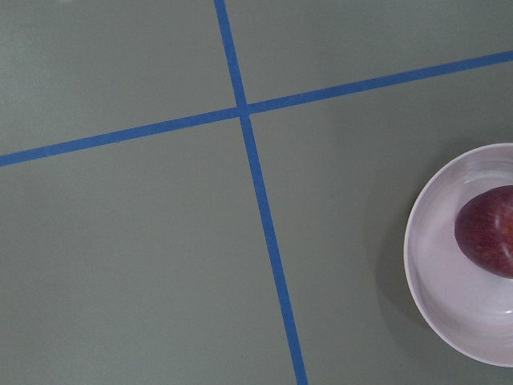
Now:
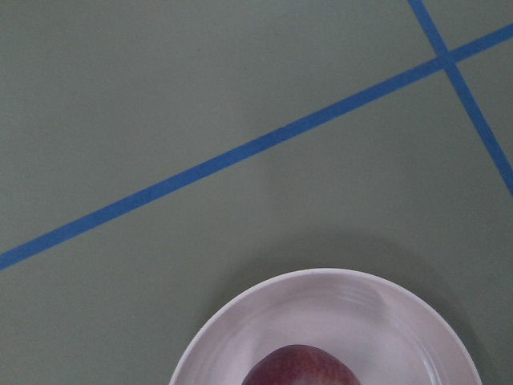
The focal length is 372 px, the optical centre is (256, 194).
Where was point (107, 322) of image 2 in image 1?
[366, 154]
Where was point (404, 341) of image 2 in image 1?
out of view
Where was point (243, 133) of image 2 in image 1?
[480, 49]
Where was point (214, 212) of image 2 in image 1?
[451, 98]
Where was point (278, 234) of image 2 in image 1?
[491, 123]
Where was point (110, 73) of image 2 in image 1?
out of view
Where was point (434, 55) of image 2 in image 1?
out of view
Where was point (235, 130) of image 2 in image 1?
[475, 45]
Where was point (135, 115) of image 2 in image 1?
[409, 20]
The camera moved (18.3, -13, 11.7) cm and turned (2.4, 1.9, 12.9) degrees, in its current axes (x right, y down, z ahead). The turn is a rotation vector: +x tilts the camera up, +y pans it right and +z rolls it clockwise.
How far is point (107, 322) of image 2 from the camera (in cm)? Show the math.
Same point in image 1: (366, 154)
Lens distortion: small
Without the rotation = (366, 154) rotated by (-2.4, -1.9, -12.9) degrees = (343, 148)
Shift in x = 343 − 107 = 236 px
Pixels from centre = 343 − 256 = 87 px
Depth = (focal length × move right − pixels from centre × move ahead) / shift = (372 × 18.3 − 87 × 11.7) / 236 = (6807.6 − 1017.9) / 236 = 5789.7 / 236 = 24.5 cm
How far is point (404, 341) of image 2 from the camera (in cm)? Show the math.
Same point in image 1: out of view, so can't triangulate
Estimated depth ≈ 24.1 cm
